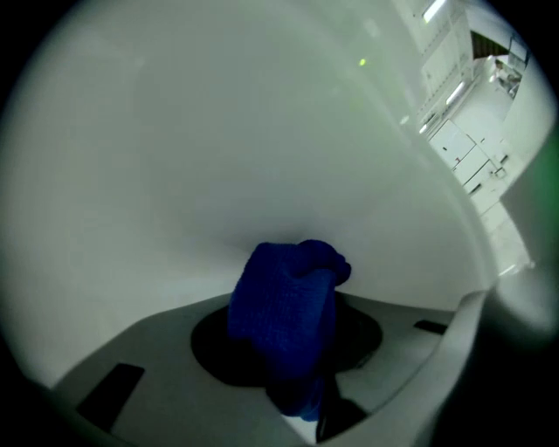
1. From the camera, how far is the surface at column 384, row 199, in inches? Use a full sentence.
From the viewpoint of this photo, the surface at column 384, row 199 is 3.5 in away.
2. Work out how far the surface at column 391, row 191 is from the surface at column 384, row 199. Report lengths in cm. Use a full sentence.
The 3D distance between the surface at column 391, row 191 and the surface at column 384, row 199 comes to 0.9 cm.
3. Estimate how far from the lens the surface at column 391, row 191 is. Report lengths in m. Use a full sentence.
In this image, the depth of the surface at column 391, row 191 is roughly 0.086 m.
